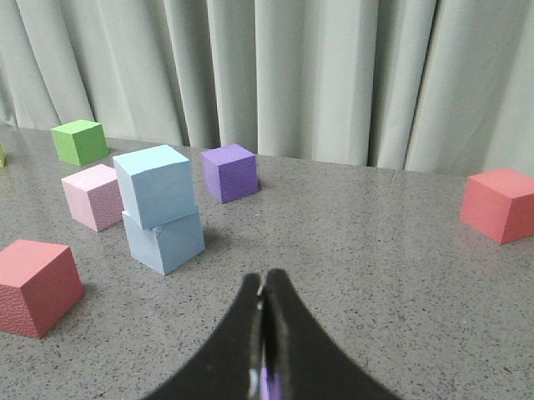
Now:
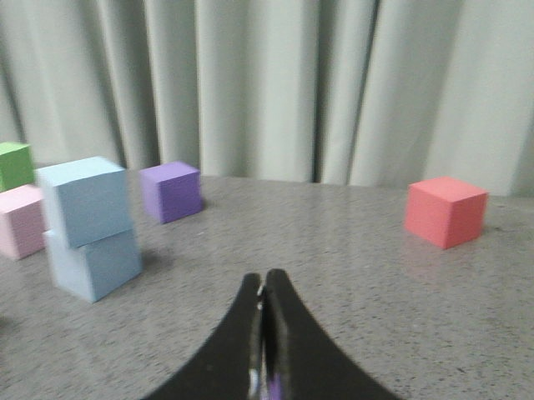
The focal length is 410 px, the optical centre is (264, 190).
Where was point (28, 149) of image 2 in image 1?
[101, 127]
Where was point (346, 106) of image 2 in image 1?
[407, 90]
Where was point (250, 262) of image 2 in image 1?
[304, 246]
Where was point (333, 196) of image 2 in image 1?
[388, 181]
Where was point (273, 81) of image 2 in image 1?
[332, 63]
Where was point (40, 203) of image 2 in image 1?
[114, 183]
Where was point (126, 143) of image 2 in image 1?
[187, 121]
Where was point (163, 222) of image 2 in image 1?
[222, 201]
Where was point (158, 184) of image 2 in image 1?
[219, 167]
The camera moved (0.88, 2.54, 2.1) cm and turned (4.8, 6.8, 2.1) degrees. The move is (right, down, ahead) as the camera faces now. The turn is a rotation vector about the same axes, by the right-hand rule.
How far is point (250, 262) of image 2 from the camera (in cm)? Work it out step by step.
Match in image 1: (304, 246)
Lens distortion: small
Corrected for the turn = (304, 246) rotated by (-4.8, -6.8, -2.1) degrees = (258, 281)
Shift in y = 281 - 262 = 19 px
Pixels from centre = 281 - 190 = 91 px
Depth = (focal length * move down - pixels from centre * move ahead) / shift = (410 * 2.54 - 91 * 2.1) / 19 = (1041.4 - 191.1) / 19 = 850.3 / 19 = 44.8 cm
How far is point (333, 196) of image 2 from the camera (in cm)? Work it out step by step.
Match in image 1: (388, 181)
Lens distortion: small
Corrected for the turn = (388, 181) rotated by (-4.8, -6.8, -2.1) degrees = (337, 212)
Shift in y = 212 - 196 = 16 px
Pixels from centre = 212 - 190 = 22 px
Depth = (focal length * move down - pixels from centre * move ahead) / shift = (410 * 2.54 - 22 * 2.1) / 16 = (1041.4 - 46.2) / 16 = 995.2 / 16 = 62.2 cm
